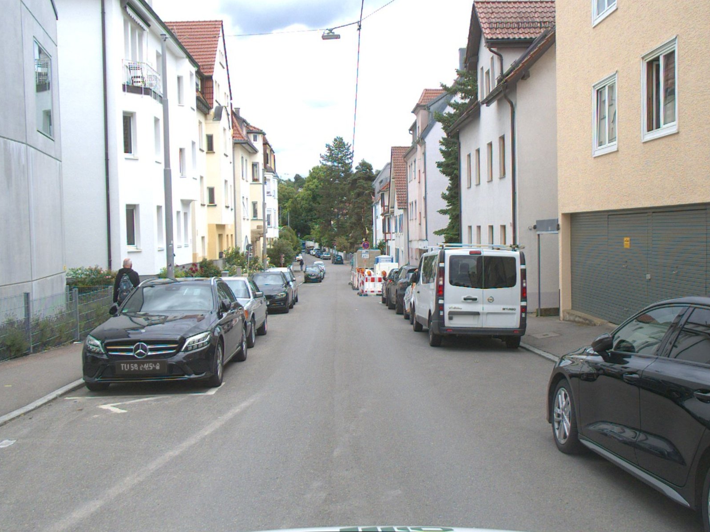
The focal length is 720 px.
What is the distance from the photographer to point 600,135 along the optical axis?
1589cm

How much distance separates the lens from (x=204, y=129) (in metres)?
44.3

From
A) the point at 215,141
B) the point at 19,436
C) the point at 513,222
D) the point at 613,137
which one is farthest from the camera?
the point at 215,141

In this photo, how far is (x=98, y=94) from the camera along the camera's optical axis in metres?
24.5

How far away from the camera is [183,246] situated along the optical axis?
34.4 m

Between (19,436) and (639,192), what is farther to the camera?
(639,192)

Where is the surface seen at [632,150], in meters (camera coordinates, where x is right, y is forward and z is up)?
(5.48, 14.10, 2.17)

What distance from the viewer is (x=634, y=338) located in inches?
218

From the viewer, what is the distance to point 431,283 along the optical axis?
15.2 m

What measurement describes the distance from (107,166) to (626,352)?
22309 millimetres

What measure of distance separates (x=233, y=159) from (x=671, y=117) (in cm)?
4306

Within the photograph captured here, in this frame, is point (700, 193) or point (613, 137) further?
point (613, 137)

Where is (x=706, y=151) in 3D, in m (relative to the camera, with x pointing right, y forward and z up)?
(5.57, 11.33, 1.73)

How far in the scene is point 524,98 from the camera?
72.8 feet

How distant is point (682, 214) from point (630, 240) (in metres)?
2.41

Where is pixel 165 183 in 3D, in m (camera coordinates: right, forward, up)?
(-7.40, 28.02, 3.10)

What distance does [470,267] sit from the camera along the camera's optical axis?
1409cm

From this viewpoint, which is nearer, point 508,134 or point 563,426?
point 563,426

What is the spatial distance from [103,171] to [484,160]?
13.9 m

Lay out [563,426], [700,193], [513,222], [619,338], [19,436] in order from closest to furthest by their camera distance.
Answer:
[619,338] → [563,426] → [19,436] → [700,193] → [513,222]

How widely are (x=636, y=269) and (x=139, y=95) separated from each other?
60.6 ft

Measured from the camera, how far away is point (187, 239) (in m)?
36.0

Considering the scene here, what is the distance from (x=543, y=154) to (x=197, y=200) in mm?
19186
